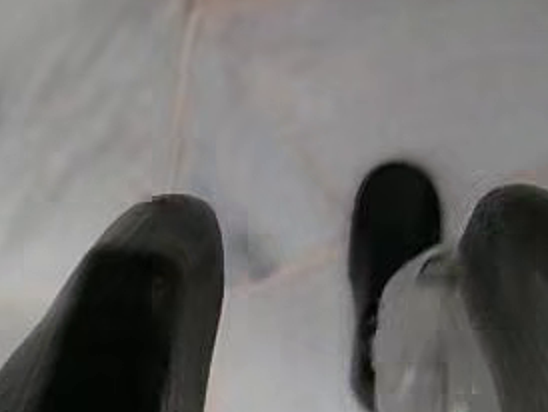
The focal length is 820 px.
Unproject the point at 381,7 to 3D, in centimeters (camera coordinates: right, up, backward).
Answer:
(8.7, 16.1, -64.9)

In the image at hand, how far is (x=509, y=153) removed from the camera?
0.645 meters

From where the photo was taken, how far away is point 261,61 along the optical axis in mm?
662

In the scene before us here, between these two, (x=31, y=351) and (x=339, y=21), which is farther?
(x=339, y=21)

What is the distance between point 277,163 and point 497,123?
18.0cm

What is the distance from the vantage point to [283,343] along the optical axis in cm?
67.4

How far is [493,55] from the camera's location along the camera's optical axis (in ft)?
2.105

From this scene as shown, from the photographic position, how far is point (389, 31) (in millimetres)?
650

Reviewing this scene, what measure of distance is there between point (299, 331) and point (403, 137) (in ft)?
0.590

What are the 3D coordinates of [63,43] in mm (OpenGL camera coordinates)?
(-177, 137, -679)

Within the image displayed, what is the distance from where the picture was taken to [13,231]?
0.693 m

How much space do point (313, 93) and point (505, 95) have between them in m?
0.154

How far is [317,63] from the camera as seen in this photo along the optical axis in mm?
658

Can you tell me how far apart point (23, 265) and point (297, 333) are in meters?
0.239

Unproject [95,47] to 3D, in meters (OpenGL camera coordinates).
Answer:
(-0.150, 0.133, -0.676)

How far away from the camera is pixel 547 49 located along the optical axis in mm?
637

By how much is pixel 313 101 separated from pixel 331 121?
0.072ft

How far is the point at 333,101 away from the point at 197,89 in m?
0.113

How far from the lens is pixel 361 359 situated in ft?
2.183
